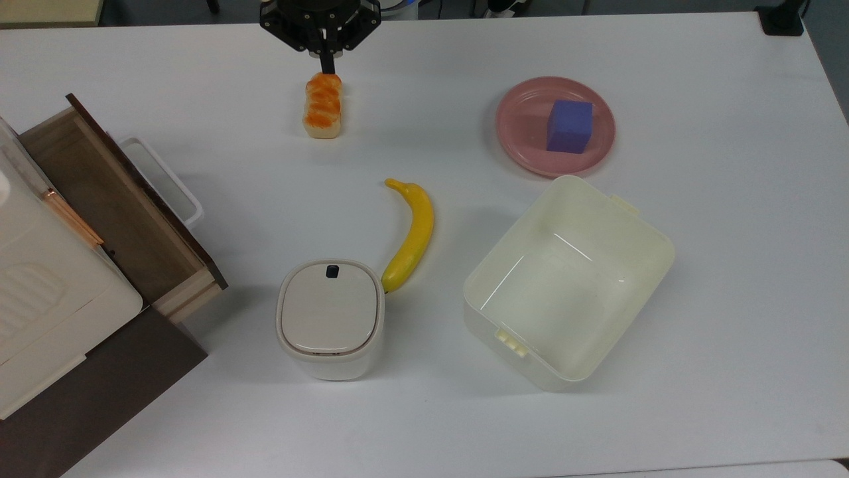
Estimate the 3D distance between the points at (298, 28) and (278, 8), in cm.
5.4
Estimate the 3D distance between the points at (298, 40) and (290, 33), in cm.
1.2
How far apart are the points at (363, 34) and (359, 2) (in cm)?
3.6
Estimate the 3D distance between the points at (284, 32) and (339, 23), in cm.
5.9
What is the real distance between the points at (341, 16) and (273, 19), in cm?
7.1
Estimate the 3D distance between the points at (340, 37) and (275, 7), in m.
0.078
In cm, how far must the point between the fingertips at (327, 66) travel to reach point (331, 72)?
1.3
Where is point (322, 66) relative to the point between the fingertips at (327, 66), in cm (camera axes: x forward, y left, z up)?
-1.8, 0.2, -0.5
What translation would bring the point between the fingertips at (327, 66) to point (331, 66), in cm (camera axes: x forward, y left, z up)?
-1.7, -0.7, -0.4
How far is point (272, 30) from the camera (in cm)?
62.1
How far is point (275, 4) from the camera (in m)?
0.600
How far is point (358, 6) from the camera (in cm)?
60.1
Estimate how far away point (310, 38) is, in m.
0.629
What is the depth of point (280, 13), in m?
0.609
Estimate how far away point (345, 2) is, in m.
0.594
